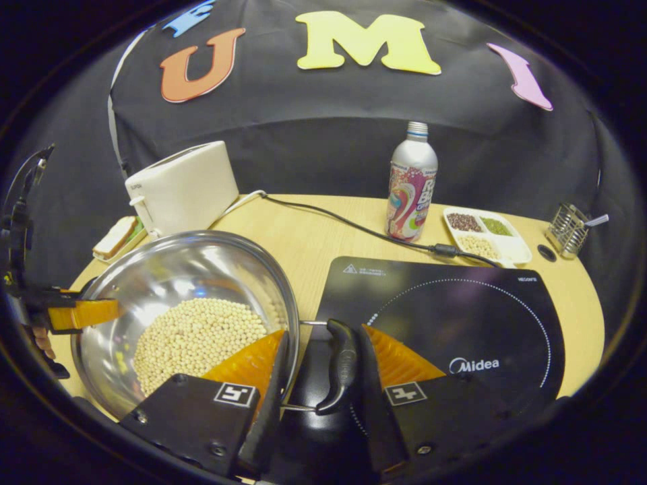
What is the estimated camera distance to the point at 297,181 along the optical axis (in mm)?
585

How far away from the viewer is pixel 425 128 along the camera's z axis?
223mm

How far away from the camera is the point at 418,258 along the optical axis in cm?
29.2

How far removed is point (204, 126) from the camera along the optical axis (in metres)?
0.478

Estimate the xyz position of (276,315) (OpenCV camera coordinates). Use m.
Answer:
(-0.044, 0.078, 0.191)

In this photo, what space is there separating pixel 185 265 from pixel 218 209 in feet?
0.669

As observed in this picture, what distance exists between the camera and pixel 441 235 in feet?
1.072

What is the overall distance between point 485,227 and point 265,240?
1.314ft

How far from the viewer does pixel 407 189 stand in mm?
269

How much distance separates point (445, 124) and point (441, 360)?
21.66 inches

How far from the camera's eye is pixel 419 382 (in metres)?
0.065

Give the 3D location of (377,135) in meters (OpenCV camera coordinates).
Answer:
(0.134, -0.298, 0.462)

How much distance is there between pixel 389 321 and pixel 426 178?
0.207 metres

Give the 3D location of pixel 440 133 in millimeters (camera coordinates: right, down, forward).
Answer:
(289, -308, 413)

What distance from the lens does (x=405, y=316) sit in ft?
0.543

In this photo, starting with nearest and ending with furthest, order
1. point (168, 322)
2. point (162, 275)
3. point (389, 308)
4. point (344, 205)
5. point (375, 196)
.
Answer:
point (389, 308) < point (168, 322) < point (162, 275) < point (344, 205) < point (375, 196)

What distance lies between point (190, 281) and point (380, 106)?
552 millimetres

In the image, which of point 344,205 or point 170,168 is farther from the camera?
point 344,205

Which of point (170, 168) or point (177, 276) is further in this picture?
point (170, 168)

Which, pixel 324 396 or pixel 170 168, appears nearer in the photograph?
pixel 324 396

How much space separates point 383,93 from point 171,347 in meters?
0.654

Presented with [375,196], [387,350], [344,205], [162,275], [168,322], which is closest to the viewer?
[387,350]

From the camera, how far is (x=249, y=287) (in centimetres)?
21.9
